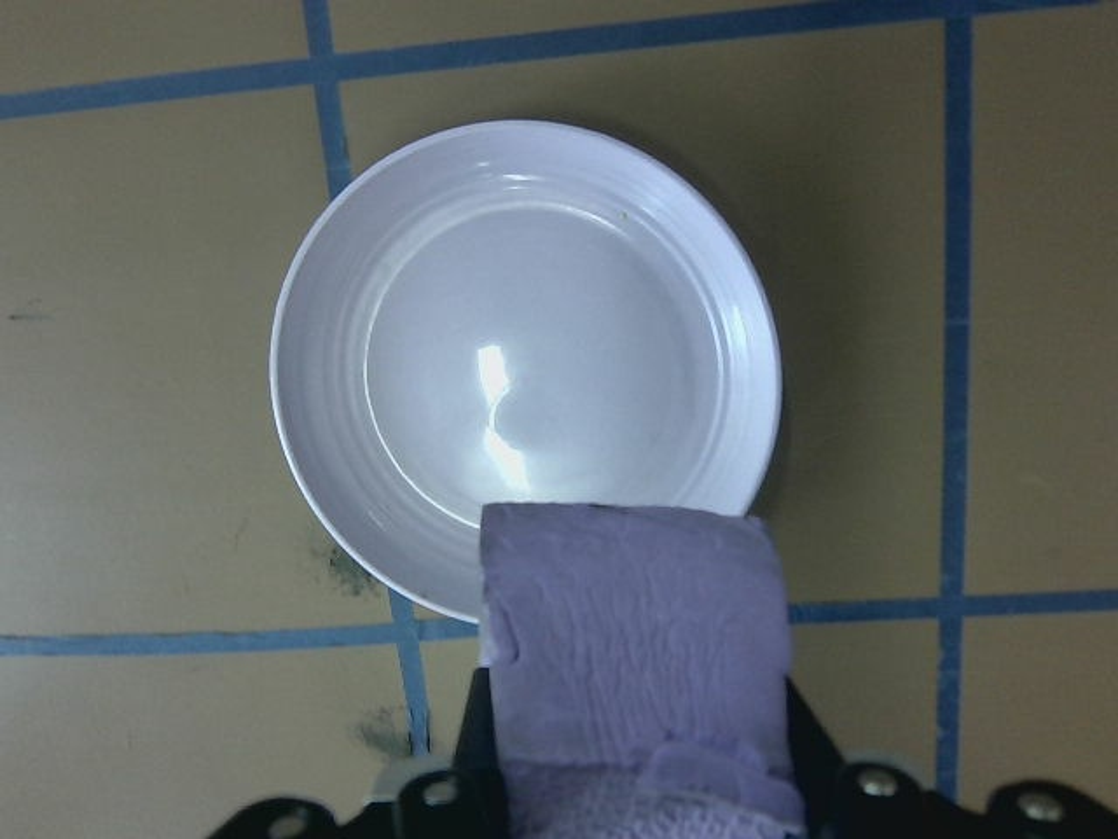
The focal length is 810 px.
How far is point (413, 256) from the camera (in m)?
0.325
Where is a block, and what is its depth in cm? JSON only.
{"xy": [633, 649], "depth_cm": 14.4}
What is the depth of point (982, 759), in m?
0.362
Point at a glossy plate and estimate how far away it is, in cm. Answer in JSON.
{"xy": [334, 422], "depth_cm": 33.6}
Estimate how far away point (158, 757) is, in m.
0.393
